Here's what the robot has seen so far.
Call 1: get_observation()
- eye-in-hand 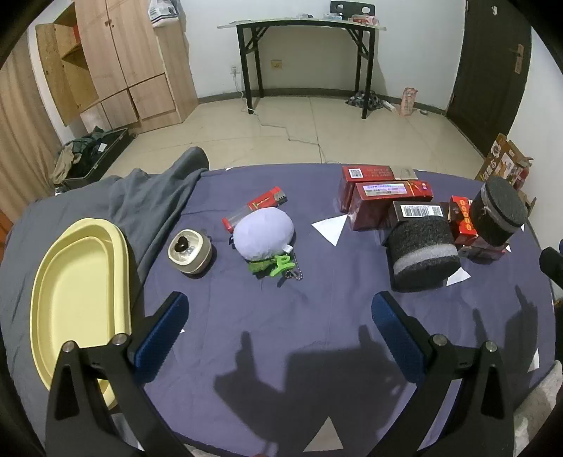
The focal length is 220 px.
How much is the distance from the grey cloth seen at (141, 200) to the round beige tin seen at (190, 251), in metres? 0.14
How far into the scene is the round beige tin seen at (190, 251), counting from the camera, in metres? 0.20
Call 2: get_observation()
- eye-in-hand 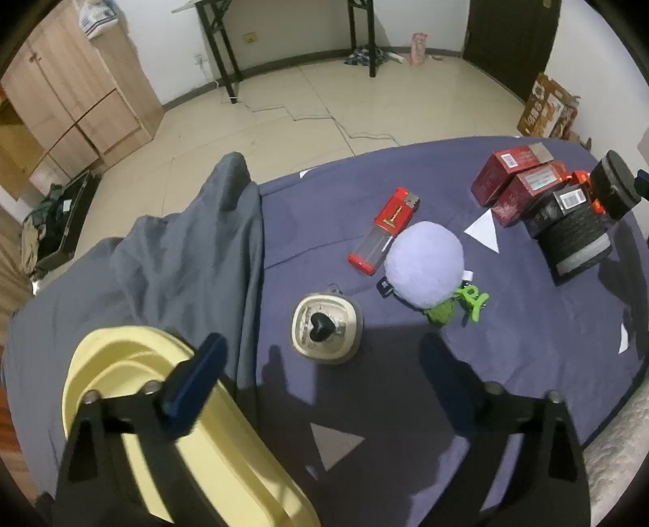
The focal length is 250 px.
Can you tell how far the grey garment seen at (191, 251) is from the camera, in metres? 0.19
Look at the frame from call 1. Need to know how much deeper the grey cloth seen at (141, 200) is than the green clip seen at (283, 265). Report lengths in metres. 0.07
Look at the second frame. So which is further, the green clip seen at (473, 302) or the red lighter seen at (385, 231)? red lighter
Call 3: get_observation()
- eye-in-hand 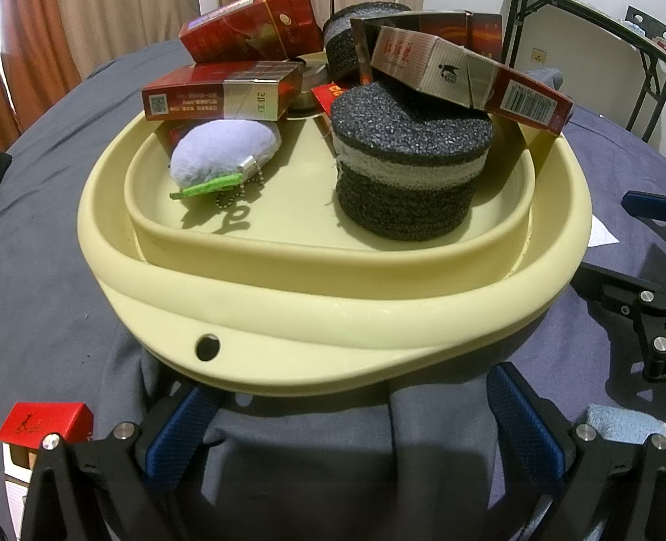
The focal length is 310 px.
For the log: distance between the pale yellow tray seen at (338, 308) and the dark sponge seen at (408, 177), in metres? 0.05
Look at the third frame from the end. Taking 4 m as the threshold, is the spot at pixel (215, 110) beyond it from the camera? no
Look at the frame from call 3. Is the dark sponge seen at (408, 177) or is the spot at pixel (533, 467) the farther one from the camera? dark sponge seen at (408, 177)
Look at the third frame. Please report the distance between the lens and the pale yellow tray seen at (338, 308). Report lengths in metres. 0.07
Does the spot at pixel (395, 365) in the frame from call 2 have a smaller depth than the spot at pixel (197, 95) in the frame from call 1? yes
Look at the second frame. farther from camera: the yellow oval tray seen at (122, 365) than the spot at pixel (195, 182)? no
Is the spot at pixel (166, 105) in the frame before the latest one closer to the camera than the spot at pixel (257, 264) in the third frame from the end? no
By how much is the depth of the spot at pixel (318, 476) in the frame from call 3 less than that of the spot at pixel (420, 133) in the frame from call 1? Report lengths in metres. 1.16
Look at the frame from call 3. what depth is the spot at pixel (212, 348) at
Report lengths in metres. 0.07
